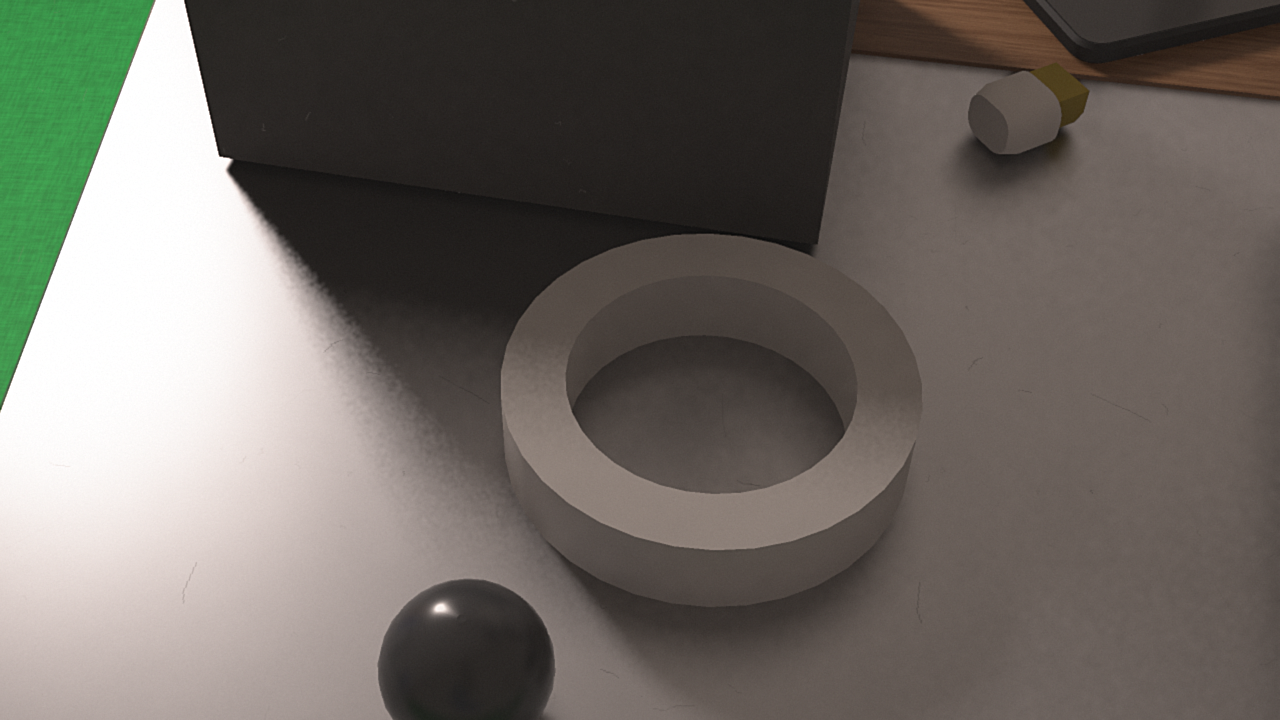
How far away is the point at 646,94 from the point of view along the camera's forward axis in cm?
45.6

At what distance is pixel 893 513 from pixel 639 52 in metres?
0.14

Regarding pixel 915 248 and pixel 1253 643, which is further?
pixel 915 248

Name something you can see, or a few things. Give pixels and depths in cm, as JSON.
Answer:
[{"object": "plug", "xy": [1026, 108], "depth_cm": 50.5}]

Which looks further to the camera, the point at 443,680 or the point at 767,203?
the point at 767,203

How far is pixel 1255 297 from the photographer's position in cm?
47.7

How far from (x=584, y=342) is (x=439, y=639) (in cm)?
11.3

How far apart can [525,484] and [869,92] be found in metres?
0.21

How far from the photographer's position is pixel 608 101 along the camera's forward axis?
1.510 ft

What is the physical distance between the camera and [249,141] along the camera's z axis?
0.50 meters

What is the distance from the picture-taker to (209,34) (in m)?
0.47

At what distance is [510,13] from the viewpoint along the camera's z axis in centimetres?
44.4

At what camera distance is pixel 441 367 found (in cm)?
45.2

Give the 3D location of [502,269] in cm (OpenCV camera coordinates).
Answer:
(-4.1, -2.7, 47.9)

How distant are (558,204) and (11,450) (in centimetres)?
17.2

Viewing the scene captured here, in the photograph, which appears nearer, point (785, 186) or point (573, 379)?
point (573, 379)

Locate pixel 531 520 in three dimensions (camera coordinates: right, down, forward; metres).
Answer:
(-0.028, 0.041, 0.416)

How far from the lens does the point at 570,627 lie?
1.295 ft
